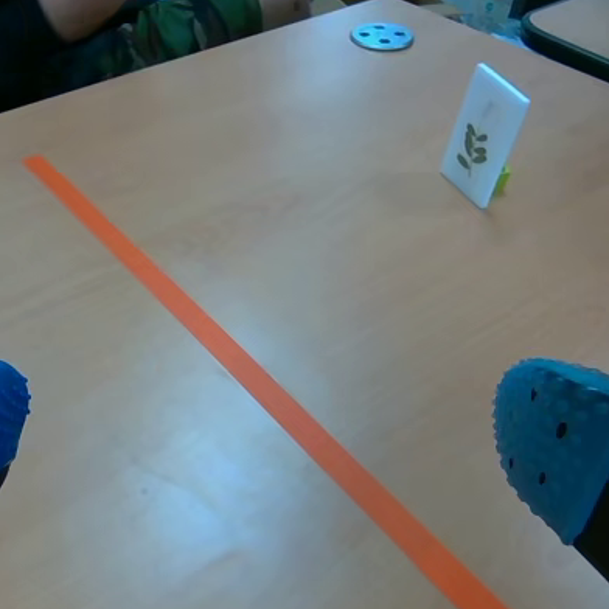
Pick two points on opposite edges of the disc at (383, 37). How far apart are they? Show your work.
Actual size ~ 7.3 cm
Opposite edges: (351, 37), (412, 37)
Size in the image = 412 - 351 = 61 px
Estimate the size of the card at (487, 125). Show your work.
Actual size ~ 9.0 cm
Opposite edges: (464, 192), (504, 80)
Size in the image = sqrt((504 - 464)**2 + (192 - 80)**2) = 119 px
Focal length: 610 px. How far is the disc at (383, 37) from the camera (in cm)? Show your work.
Distance = focal length * actual size / size in the image = 610 * 7.3 / 61 = 73.0 cm
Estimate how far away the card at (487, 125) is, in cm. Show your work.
Distance = focal length * actual size / size in the image = 610 * 9.0 / 119 = 46.1 cm
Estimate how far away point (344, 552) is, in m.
0.319
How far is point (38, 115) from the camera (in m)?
0.582
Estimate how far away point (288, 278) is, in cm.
44.2
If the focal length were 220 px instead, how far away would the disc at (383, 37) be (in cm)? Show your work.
Distance = focal length * actual size / size in the image = 220 * 7.3 / 61 = 26.3 cm
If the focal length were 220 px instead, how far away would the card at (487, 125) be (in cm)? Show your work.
Distance = focal length * actual size / size in the image = 220 * 9.0 / 119 = 16.6 cm
